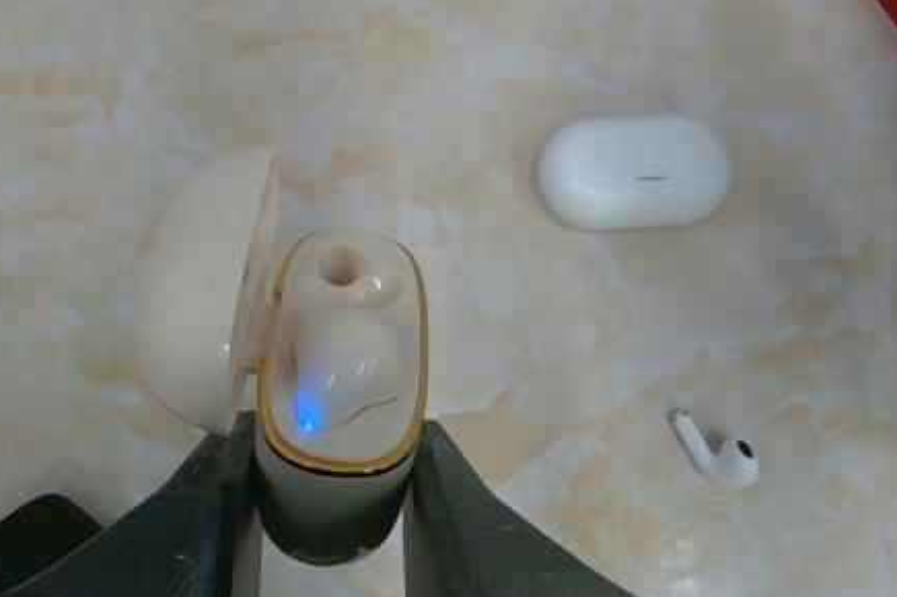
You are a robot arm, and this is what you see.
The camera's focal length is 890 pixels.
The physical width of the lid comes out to 1.6 cm.
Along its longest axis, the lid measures 3.8 cm.
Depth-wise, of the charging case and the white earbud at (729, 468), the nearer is the charging case.
